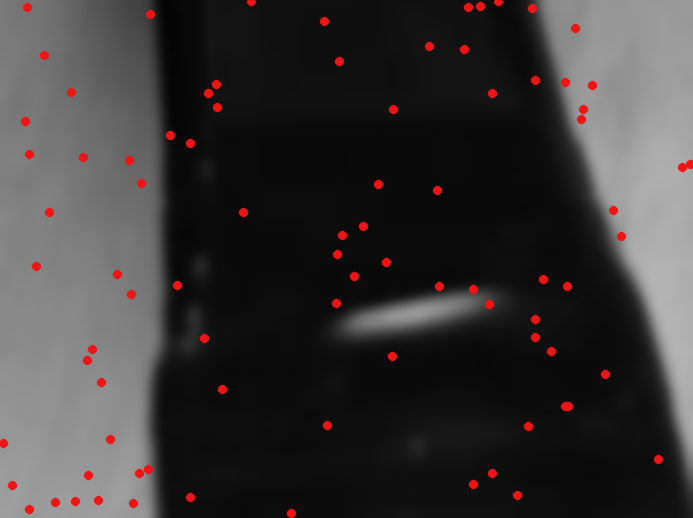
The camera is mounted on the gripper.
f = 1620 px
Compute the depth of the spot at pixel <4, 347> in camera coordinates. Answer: 10.6 inches
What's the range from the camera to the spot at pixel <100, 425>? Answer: 10.4 inches
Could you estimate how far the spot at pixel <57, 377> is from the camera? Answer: 10.5 inches
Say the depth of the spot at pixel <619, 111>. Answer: 10.8 inches
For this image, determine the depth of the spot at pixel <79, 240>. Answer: 10.8 inches
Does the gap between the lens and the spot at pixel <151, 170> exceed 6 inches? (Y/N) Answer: Y
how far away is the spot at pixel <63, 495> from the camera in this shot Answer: 10.3 inches
